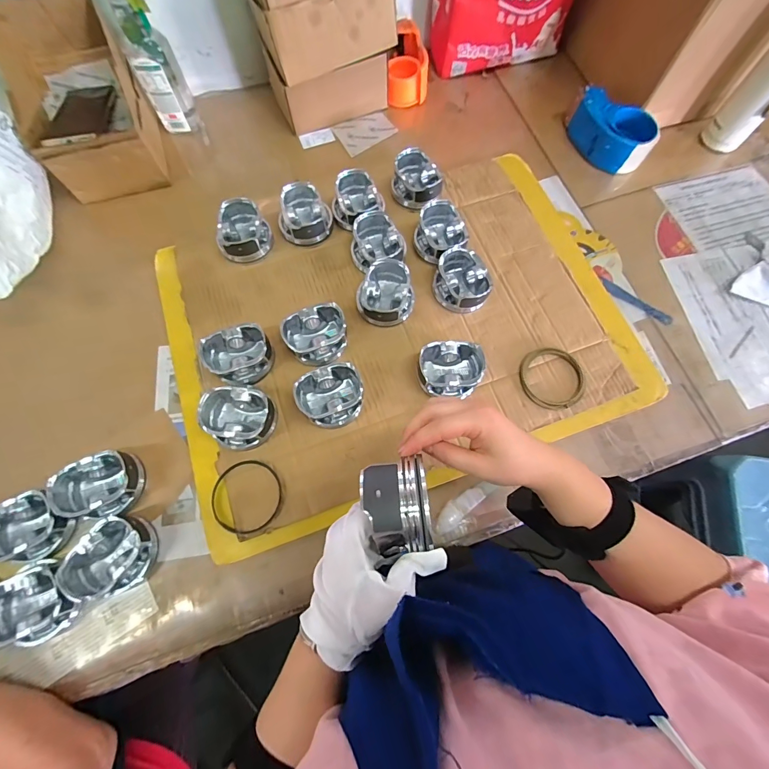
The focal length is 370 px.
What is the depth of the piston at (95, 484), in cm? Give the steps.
Edge pixels: (48, 504), (145, 471)
Actual span: about 12.7 cm
Span in pixels = sqrt((145 - 48)^2 + (504 - 471)^2) = 102 px
Depth = focal length * actual span / span in pixels = 370 * 12.7 / 102 = 46.1 cm
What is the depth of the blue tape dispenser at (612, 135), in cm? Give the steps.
Edge pixels: (571, 111), (647, 155)
Actual span: about 15.1 cm
Span in pixels = sqrt((647 - 571)^2 + (155 - 111)^2) = 88 px
Depth = focal length * actual span / span in pixels = 370 * 15.1 / 88 = 63.5 cm
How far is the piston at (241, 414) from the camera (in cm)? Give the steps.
Edge pixels: (197, 418), (276, 418)
Actual span: about 10.3 cm
Span in pixels = 276 - 197 = 79 px
Depth = focal length * actual span / span in pixels = 370 * 10.3 / 79 = 48.2 cm
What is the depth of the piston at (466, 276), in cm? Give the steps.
Edge pixels: (461, 247), (461, 313)
Actual span: about 9.8 cm
Span in pixels = 313 - 247 = 66 px
Depth = focal length * actual span / span in pixels = 370 * 9.8 / 66 = 54.9 cm
